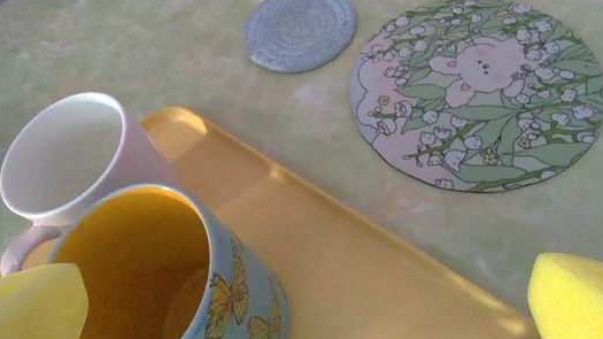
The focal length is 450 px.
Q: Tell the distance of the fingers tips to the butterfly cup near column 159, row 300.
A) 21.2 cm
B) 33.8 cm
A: A)
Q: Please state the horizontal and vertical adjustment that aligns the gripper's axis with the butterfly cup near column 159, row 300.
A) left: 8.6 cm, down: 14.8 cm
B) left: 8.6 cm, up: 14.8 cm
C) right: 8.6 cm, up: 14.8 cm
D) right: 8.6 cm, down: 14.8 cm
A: A)
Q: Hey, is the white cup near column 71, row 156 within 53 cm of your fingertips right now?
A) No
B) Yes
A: B)
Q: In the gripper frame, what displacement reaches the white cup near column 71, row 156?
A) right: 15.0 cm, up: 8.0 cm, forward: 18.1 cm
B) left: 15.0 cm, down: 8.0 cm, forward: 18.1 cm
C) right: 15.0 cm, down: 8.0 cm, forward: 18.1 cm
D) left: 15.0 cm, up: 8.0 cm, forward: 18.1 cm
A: B)
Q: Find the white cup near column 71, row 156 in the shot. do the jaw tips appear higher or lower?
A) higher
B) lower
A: B)
